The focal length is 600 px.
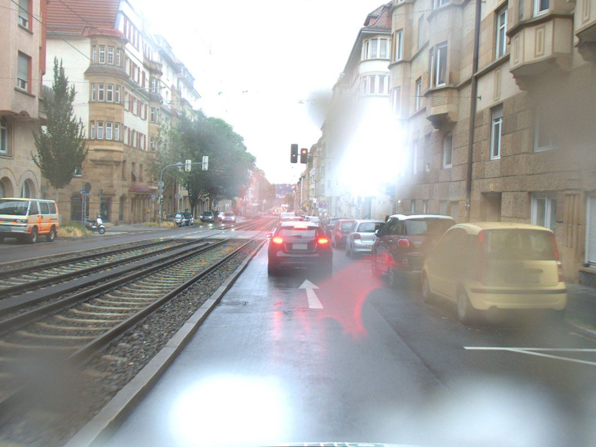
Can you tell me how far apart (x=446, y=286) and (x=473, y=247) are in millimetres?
1261

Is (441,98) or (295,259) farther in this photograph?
(441,98)

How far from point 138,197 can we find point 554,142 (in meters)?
53.2

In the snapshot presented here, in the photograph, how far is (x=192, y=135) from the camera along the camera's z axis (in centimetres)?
7747

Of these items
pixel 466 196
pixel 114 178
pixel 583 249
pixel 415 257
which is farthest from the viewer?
pixel 114 178

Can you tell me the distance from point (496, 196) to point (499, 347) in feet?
50.4

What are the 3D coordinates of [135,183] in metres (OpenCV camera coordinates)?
(-17.00, -3.97, 62.92)

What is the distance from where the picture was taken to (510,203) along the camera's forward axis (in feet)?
62.0

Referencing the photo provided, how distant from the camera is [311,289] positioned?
13.0 m

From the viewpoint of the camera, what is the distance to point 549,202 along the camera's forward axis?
1650 centimetres

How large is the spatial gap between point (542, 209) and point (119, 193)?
4646 cm

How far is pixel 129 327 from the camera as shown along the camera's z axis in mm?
8282

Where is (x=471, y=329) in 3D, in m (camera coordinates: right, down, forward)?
(2.53, 1.47, 8.76)

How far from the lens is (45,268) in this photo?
54.8ft

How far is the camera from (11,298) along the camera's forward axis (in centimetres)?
1103

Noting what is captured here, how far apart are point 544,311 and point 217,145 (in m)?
71.7

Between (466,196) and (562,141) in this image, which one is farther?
(466,196)

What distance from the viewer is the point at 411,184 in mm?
34333

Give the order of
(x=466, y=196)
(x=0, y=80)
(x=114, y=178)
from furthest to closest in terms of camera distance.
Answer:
1. (x=114, y=178)
2. (x=0, y=80)
3. (x=466, y=196)

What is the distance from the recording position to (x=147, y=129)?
67770 millimetres

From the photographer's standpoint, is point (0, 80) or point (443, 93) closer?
point (443, 93)

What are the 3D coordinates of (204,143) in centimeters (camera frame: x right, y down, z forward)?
(-1219, -985, 7830)

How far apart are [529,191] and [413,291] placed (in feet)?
21.3
